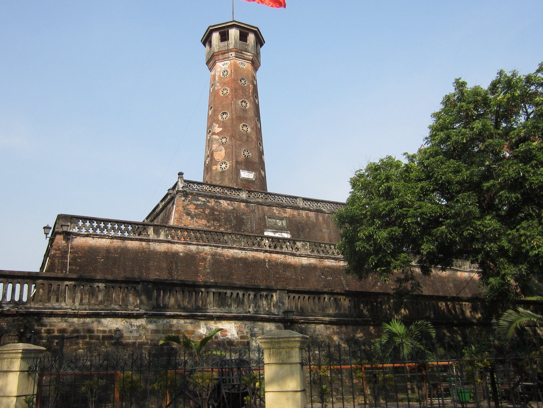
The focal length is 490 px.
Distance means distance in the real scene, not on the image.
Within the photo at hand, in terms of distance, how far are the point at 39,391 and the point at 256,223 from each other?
1699 cm

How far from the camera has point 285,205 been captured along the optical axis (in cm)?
2513

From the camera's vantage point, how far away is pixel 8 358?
275 inches

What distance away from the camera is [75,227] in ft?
55.8

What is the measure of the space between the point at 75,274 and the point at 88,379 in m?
3.98

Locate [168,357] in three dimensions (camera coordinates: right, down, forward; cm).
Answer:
(-144, 214, 686)

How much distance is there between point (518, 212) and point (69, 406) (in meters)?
11.4

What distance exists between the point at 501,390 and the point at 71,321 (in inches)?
342

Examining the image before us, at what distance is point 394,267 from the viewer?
13.5m

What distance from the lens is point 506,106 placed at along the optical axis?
14.0 meters

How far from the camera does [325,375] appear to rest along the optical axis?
26.8ft

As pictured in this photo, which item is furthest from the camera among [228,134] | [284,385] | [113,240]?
[228,134]

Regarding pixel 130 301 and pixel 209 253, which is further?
pixel 209 253

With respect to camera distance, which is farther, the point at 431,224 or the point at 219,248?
the point at 219,248

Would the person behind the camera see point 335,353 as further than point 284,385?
Yes

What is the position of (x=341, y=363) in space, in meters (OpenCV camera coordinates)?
(0.89, 2.01, 6.24)

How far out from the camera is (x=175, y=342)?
9982mm

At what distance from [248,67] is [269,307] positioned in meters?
20.6

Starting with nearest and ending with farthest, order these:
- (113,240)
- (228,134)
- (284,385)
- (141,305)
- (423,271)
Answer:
(284,385)
(141,305)
(423,271)
(113,240)
(228,134)

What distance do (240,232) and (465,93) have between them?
34.2 ft

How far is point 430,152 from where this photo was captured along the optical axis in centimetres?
1410

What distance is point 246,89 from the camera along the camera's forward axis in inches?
1168

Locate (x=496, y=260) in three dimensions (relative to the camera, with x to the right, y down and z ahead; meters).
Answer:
(5.68, 1.42, 12.52)
